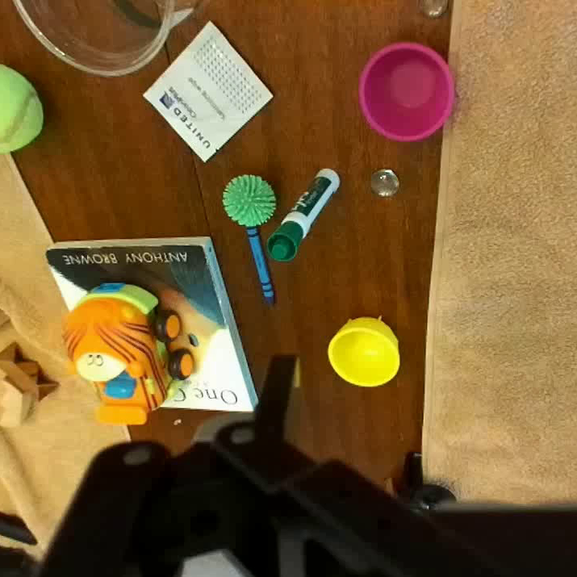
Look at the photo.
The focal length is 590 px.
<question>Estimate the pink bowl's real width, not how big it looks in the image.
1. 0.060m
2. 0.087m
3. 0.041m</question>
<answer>1</answer>
